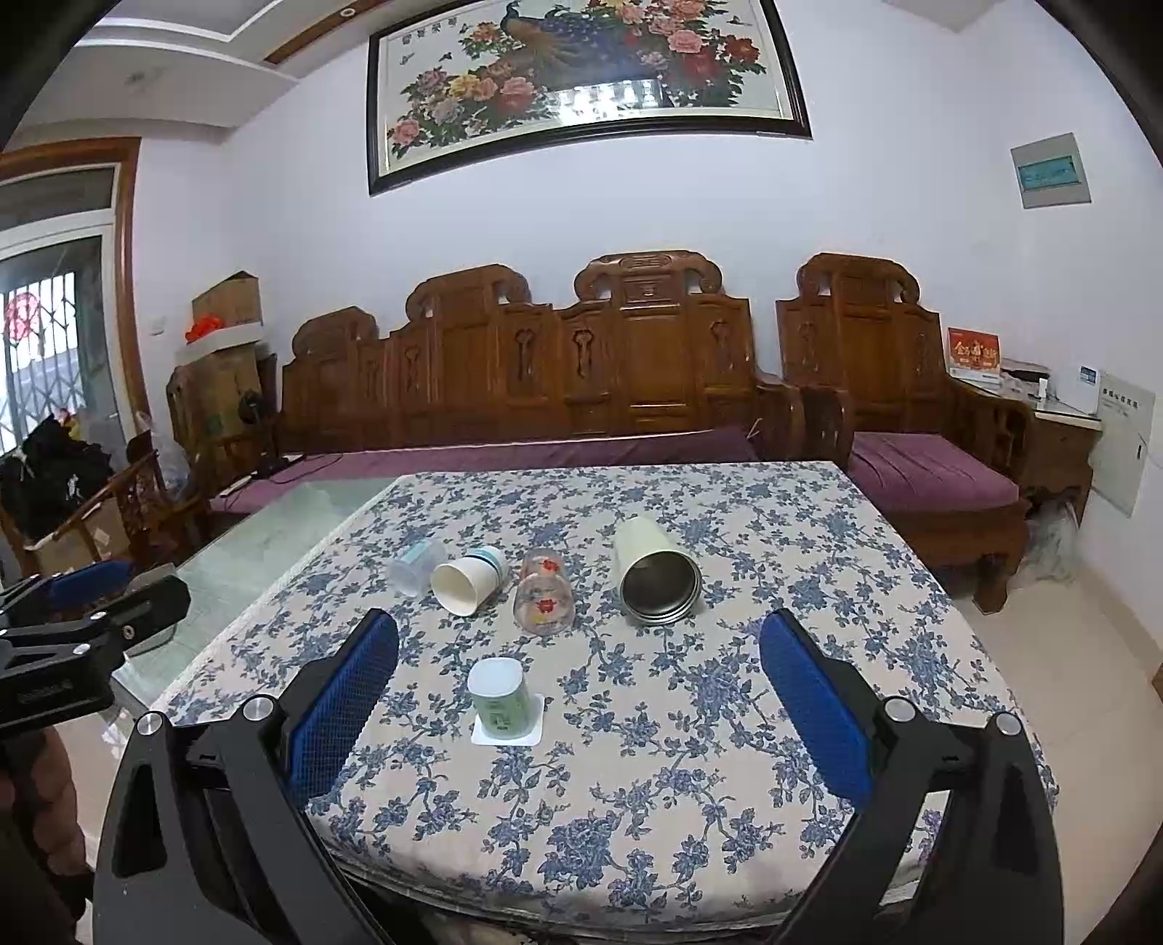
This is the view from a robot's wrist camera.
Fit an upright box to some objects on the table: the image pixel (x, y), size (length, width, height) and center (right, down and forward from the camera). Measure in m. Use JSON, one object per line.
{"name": "white paper cup", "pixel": [497, 686], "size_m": [0.048, 0.040, 0.061], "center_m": [-0.066, 0.198, 0.347]}

